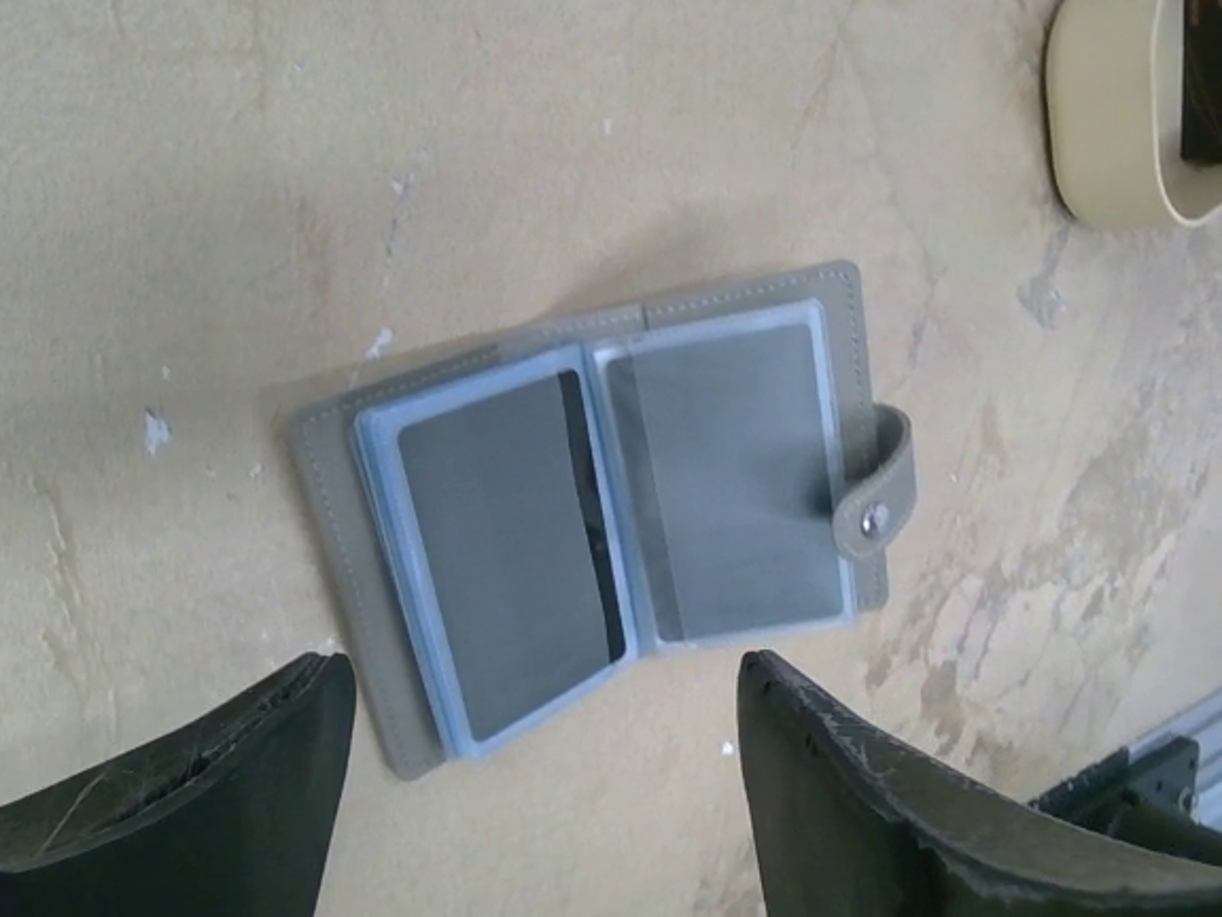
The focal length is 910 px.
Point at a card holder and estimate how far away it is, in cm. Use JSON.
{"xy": [612, 493], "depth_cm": 24.9}
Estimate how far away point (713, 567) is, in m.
0.255
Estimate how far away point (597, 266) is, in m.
0.248
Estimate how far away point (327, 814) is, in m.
0.132
